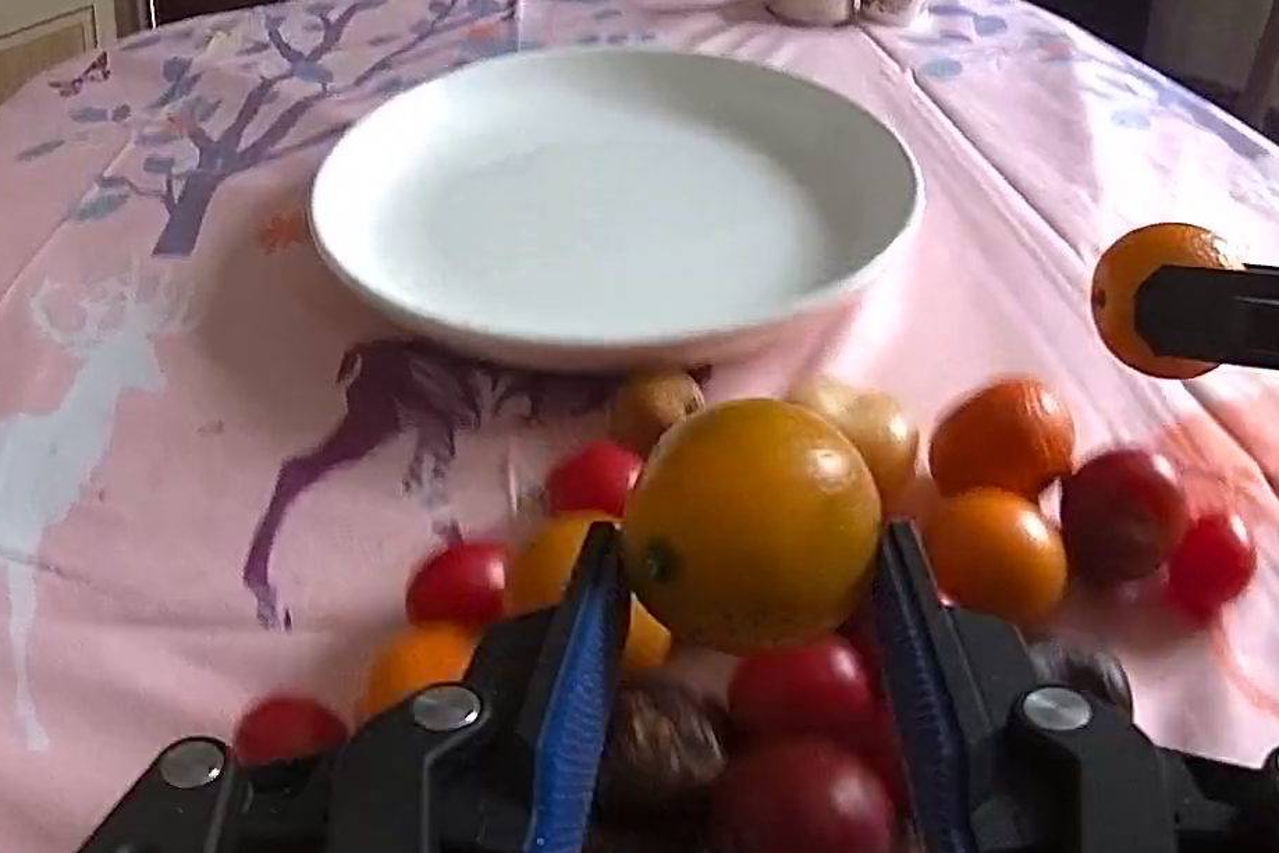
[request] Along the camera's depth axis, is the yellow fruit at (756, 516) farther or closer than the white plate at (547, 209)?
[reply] closer
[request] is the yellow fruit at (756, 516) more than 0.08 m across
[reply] no
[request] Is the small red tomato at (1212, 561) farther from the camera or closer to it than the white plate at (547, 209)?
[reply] closer
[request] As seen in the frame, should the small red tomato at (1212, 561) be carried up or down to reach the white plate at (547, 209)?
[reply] up
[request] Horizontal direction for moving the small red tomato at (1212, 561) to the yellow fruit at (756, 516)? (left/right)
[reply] left
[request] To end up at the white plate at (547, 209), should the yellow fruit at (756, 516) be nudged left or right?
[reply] left
